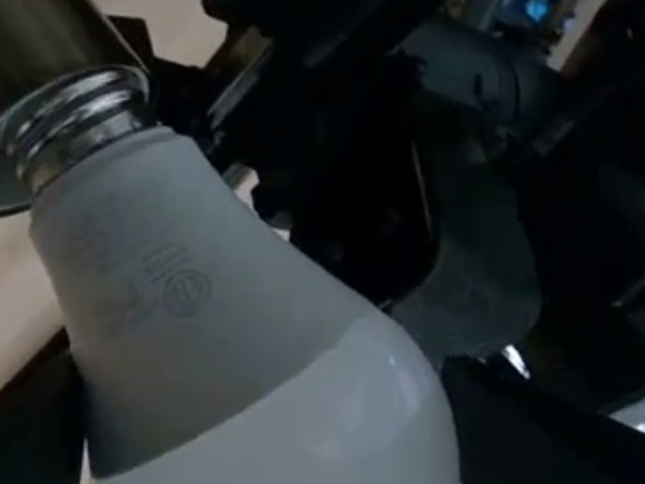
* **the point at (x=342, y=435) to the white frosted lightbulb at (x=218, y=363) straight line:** 0.019 m
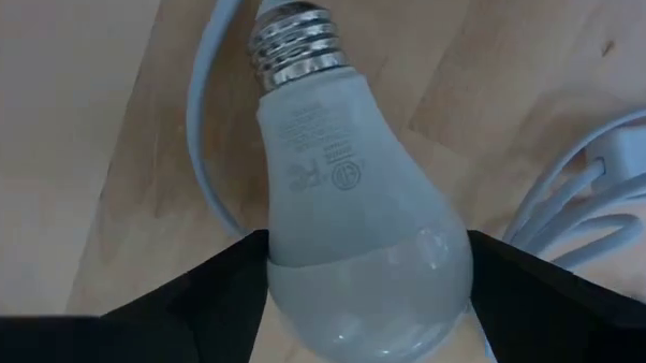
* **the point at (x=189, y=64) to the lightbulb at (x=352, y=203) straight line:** 0.066 m
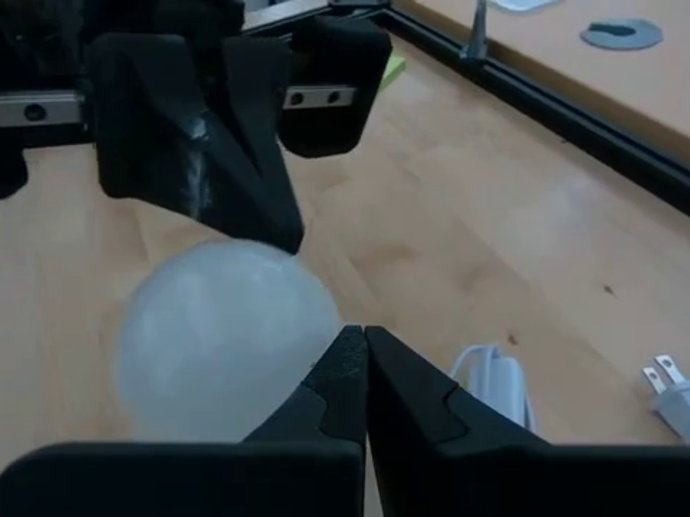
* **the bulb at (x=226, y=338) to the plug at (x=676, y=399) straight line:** 0.218 m
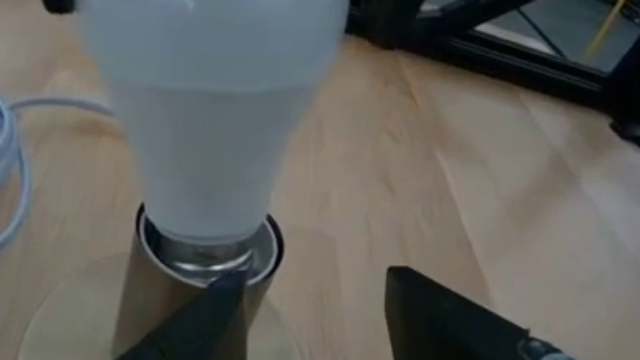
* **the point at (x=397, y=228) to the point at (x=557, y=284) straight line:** 0.099 m
